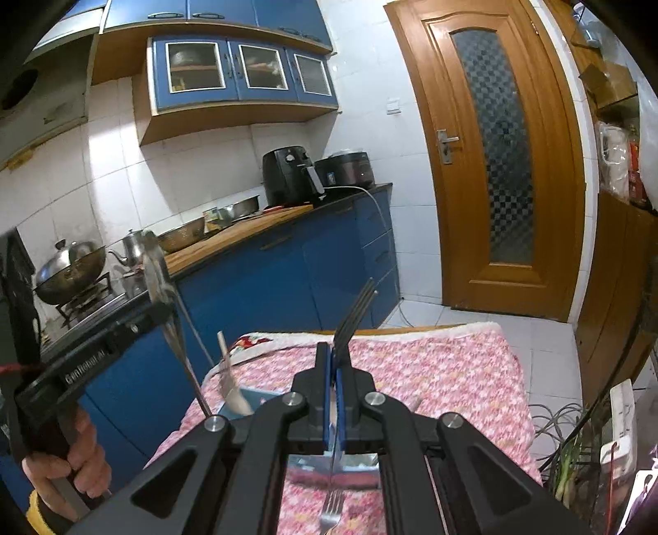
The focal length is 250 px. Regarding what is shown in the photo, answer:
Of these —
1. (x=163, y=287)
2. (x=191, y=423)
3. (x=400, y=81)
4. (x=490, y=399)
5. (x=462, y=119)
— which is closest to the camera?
(x=163, y=287)

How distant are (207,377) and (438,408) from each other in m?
0.451

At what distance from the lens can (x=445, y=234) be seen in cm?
128.4

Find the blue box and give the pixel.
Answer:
(259, 397)

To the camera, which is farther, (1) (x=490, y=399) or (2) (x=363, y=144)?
(2) (x=363, y=144)

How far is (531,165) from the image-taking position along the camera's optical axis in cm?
82.3

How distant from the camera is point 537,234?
950 mm

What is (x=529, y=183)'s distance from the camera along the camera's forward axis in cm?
86.9

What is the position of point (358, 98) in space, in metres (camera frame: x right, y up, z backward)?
(0.174, 1.120, -1.192)

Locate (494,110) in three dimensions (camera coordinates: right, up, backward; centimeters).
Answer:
(79.5, 84.6, -79.3)

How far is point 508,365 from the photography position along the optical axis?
1.064 ft

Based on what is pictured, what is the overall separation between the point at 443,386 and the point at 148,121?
1160 millimetres

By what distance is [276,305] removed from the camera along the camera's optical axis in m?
0.861

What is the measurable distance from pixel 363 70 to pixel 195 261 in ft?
4.617

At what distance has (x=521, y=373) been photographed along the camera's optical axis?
0.313m

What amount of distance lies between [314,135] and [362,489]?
1.785 metres

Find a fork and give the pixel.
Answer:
(332, 507)

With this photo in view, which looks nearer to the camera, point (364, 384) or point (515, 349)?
point (364, 384)

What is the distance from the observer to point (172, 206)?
944mm
